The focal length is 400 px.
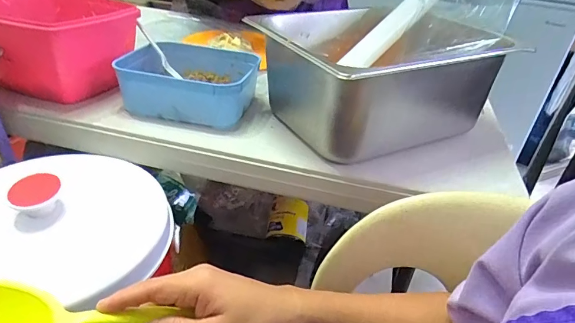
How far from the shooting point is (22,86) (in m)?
0.599

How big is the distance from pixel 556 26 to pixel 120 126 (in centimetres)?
154.6

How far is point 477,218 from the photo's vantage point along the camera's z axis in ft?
1.355

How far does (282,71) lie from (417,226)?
28.5cm

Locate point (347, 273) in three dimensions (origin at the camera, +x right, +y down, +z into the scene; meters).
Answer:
(0.066, 0.123, 0.440)

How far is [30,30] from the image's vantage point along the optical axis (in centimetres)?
53.2

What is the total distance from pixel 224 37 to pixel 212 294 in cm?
67.0

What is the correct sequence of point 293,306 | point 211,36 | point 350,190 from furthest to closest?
point 211,36 > point 350,190 > point 293,306

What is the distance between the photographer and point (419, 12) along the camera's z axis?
636 millimetres

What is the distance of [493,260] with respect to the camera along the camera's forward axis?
28.2cm

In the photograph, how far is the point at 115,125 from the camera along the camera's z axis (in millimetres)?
551

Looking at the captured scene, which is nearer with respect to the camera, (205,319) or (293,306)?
(205,319)

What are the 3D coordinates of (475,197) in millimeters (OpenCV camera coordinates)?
(197, 37, 419)

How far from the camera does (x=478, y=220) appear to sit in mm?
413

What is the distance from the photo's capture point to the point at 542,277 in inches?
9.33

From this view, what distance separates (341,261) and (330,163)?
5.09 inches

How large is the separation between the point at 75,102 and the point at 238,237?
1.109 feet

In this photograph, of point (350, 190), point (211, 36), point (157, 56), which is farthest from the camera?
point (211, 36)

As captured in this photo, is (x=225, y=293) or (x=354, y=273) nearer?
(x=225, y=293)

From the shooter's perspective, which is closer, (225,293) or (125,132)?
(225,293)

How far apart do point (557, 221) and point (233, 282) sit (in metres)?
0.222

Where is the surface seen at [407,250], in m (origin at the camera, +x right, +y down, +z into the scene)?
(0.130, 0.097, 0.433)

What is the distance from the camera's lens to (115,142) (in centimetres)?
55.4
